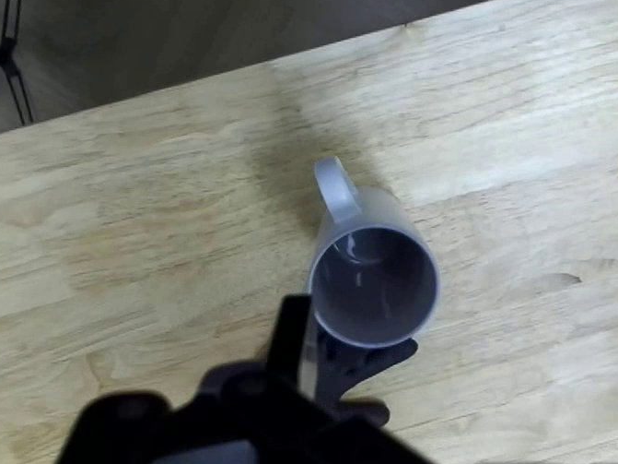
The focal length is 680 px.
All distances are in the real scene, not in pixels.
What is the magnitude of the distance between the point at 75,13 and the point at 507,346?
0.93 metres

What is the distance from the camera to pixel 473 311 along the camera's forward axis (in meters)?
0.56

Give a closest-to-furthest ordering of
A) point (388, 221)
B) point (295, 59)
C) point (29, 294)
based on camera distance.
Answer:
1. point (388, 221)
2. point (295, 59)
3. point (29, 294)

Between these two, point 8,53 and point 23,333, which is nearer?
point 23,333

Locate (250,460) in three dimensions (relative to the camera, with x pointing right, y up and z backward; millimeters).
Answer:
(-10, -38, -113)

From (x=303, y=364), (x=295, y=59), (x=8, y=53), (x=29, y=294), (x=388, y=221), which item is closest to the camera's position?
(x=303, y=364)

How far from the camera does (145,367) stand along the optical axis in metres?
0.59

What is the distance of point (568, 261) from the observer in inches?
21.55

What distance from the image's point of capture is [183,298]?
56.9 cm

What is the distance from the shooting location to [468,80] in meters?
0.50

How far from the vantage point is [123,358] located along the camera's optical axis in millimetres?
588

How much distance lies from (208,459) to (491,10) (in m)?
0.45

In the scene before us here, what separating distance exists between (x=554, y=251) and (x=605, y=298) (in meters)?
0.07

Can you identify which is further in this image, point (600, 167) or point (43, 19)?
point (43, 19)

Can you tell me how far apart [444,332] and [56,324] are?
0.32 m

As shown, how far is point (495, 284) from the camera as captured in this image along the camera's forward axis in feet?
1.82

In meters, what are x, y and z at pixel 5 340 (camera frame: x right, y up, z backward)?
(-0.249, -0.090, -0.586)

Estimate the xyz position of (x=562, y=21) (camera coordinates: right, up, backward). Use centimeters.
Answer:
(18.8, 15.6, -48.7)

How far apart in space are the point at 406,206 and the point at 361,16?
69.9 cm

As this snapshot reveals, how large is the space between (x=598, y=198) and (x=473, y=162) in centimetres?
10.8

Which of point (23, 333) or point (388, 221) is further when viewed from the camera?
point (23, 333)

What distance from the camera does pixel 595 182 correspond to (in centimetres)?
52.5

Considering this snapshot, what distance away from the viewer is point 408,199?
0.54 metres
